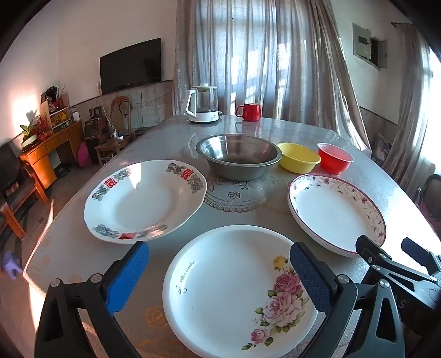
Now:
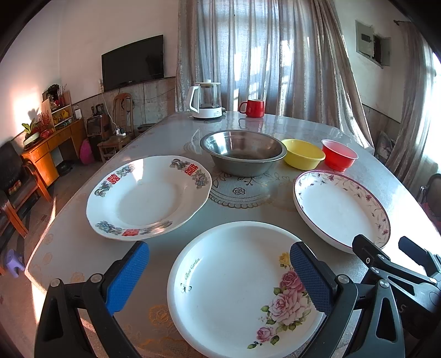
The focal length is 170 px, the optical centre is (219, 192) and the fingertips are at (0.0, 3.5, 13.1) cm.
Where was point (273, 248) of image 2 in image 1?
[268, 251]
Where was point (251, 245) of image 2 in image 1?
[245, 249]
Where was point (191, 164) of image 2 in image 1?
[186, 168]
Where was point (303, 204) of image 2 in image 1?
[298, 208]
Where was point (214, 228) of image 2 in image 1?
[209, 232]
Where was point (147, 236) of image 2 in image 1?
[143, 240]
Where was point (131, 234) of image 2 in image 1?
[128, 238]
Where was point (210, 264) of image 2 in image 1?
[205, 267]
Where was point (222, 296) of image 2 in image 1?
[216, 298]
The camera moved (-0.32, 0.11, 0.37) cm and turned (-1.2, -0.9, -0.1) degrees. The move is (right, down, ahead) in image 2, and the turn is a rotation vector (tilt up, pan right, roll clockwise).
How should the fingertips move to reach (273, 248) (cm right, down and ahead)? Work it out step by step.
In image 1: (268, 251)
Lens distortion: small
Without the rotation = (268, 251) rotated by (1.2, 0.9, 0.1) degrees = (270, 247)
Shift in x = 270 - 273 = -3 px, too small to triangulate
Estimated depth ~ 17.8 cm
Right of the camera ~ 6.2 cm
Down from the camera ~ 6.4 cm
From the fingertips = (right, down, depth) - fingertips = (6.2, 6.4, 17.8) - (0.0, 3.5, 13.1) = (6.2, 2.9, 4.7) cm
Is that point where the fingertips would close? no
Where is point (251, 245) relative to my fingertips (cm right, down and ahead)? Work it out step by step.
In image 1: (245, 249)
Lens distortion: small
Without the rotation = (245, 249) rotated by (1.2, 0.9, 0.1) degrees = (247, 245)
Shift in x = 247 - 251 = -4 px, too small to triangulate
Estimated depth ~ 18.3 cm
Right of the camera ~ 3.6 cm
Down from the camera ~ 6.1 cm
From the fingertips = (right, down, depth) - fingertips = (3.6, 6.1, 18.3) - (0.0, 3.5, 13.1) = (3.6, 2.6, 5.2) cm
Is that point where the fingertips would close? no
